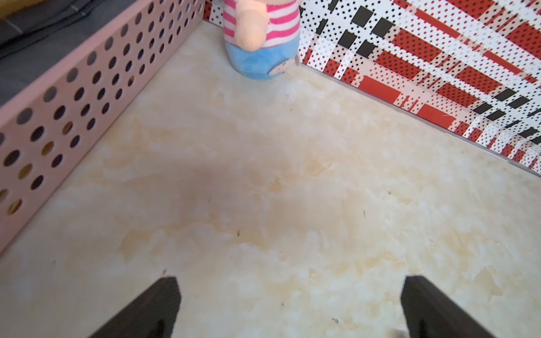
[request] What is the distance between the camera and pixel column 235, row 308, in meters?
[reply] 0.177 meters
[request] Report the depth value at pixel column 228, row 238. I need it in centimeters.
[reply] 19.5 centimeters
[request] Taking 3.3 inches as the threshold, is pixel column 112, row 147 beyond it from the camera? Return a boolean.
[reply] true
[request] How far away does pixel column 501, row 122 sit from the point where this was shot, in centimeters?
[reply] 39.6 centimeters
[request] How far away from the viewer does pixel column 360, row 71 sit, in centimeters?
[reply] 35.7 centimeters
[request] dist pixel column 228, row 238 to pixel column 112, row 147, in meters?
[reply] 0.110 meters
